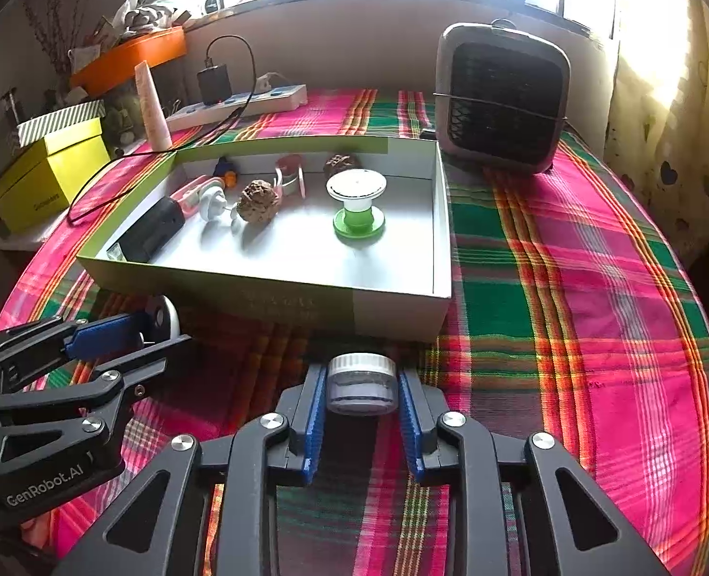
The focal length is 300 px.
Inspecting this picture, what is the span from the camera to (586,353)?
0.122m

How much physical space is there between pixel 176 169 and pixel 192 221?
8.2 cm

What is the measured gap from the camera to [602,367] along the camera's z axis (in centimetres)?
11.5

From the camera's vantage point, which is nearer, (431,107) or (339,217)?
(339,217)

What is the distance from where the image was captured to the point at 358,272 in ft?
0.536

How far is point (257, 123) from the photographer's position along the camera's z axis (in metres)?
0.347

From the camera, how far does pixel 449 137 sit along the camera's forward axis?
228 millimetres

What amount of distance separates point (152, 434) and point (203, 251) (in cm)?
12.2

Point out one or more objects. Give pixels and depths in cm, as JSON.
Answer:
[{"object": "small jar", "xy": [360, 384], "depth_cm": 10.2}, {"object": "plaid-clothed table", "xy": [579, 273], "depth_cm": 15.6}, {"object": "box", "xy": [394, 310], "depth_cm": 11.8}]

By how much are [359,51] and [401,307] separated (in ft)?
1.810

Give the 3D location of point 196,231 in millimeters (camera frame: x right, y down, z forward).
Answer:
(-118, -42, 198)

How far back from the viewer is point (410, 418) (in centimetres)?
8.1

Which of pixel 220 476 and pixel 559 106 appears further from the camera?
pixel 559 106

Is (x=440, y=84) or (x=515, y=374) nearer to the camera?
(x=515, y=374)

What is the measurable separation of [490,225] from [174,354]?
20.0 cm

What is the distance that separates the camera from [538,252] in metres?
0.168

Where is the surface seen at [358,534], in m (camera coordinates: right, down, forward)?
(0.001, 0.092, 0.084)

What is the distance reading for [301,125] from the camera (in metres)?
0.324
